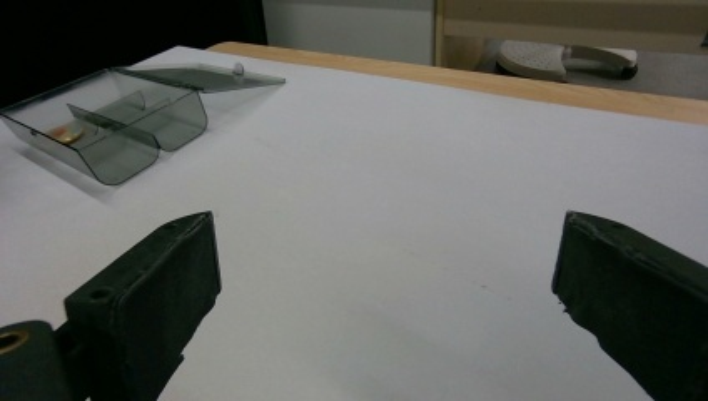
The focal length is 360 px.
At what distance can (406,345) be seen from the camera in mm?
184

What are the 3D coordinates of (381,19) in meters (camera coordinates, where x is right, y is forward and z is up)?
(0.109, 1.400, 0.700)

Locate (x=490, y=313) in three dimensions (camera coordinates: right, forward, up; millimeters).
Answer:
(73, 192, -60)

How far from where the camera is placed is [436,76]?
1.521 ft

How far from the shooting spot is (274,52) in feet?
2.03

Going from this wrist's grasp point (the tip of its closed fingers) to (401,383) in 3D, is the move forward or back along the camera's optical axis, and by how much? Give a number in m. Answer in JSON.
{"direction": "forward", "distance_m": 0.058}

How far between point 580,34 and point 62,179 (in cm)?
138.9

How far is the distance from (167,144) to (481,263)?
304 millimetres

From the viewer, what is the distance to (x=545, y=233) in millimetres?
229

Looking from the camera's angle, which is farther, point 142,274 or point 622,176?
point 622,176

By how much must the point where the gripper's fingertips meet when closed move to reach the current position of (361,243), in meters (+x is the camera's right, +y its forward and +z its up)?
(-0.003, 0.128, -0.022)

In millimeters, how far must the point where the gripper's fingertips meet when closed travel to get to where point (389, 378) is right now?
100

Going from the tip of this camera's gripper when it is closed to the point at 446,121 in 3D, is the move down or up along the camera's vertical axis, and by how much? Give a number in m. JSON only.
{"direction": "up", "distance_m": 0.082}

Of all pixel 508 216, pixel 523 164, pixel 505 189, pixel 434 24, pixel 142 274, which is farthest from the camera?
pixel 434 24

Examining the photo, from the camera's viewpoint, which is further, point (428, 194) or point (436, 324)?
point (428, 194)

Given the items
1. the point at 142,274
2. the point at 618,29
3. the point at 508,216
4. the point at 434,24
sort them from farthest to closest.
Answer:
the point at 434,24 > the point at 618,29 > the point at 508,216 > the point at 142,274

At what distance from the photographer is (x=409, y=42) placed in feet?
4.65

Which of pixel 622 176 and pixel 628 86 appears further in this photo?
pixel 628 86

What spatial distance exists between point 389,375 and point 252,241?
130 mm

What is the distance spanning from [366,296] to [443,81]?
0.33 metres

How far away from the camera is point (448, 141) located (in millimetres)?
322

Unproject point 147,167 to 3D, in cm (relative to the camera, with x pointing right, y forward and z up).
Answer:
(-19.5, 34.3, 3.1)

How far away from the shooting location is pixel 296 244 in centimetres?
24.6

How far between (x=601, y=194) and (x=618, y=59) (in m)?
1.88

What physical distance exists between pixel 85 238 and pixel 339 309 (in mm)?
211

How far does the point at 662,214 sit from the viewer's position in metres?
0.23

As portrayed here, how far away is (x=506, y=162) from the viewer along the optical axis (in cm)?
28.9
